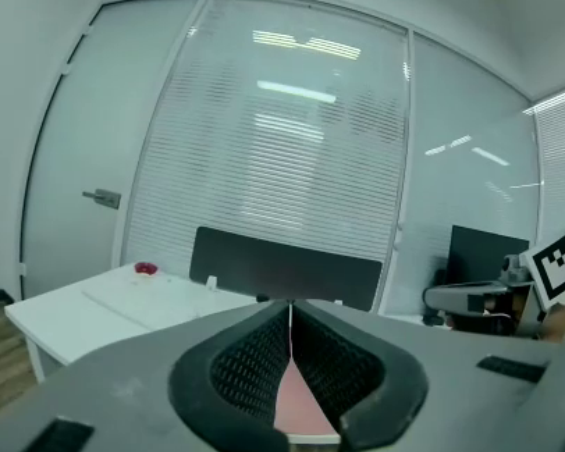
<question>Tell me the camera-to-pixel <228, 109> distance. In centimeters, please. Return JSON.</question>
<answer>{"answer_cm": 83.0}</answer>
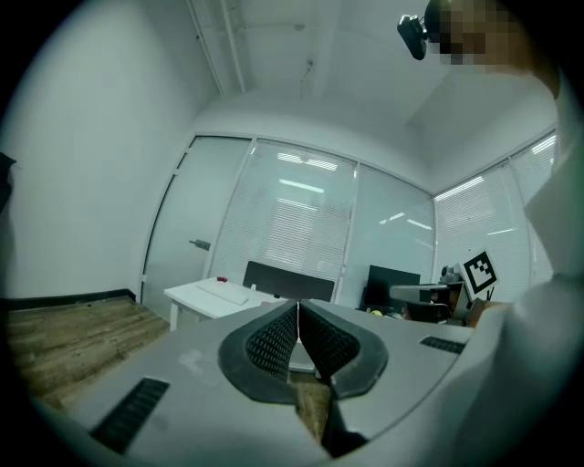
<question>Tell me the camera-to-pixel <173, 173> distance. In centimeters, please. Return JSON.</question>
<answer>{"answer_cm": 127.8}</answer>
